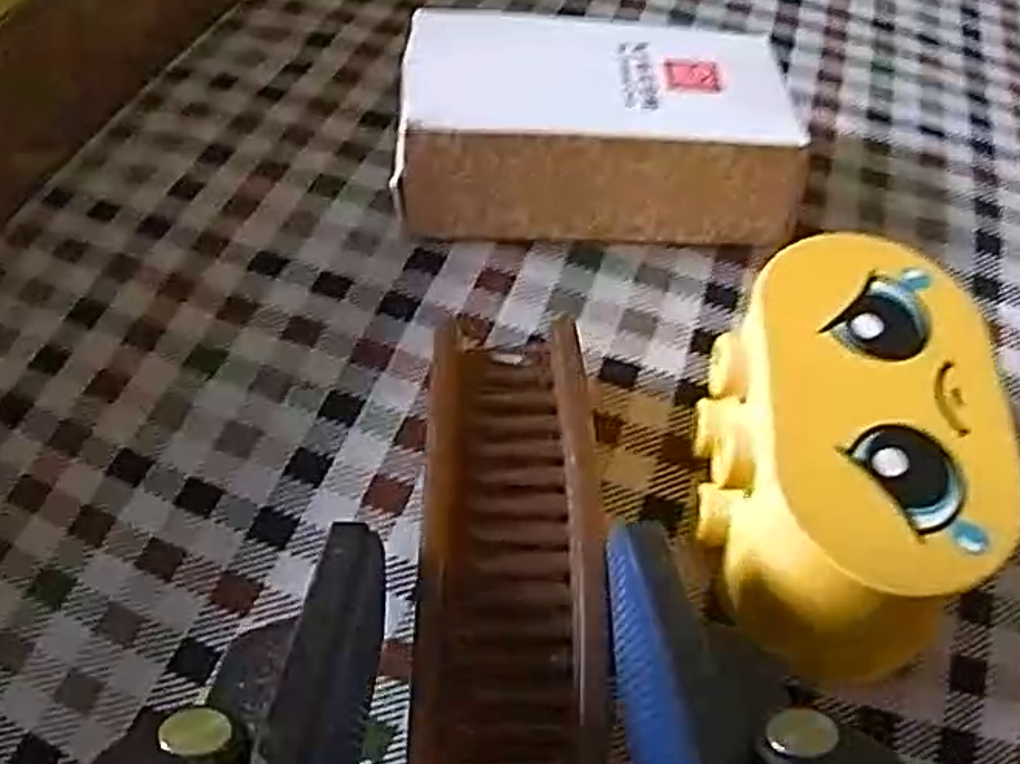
1. I want to know how far the brown comb is from the camera.
[A] 6.1 cm
[B] 10.7 cm
[B]
2. I want to know how far the white-and-cork box is from the camera.
[A] 16.7 cm
[B] 10.7 cm
[A]
3. I'm curious how long the white-and-cork box is.
[A] 4.3 cm
[B] 7.4 cm
[C] 12.9 cm
[D] 2.5 cm
[B]
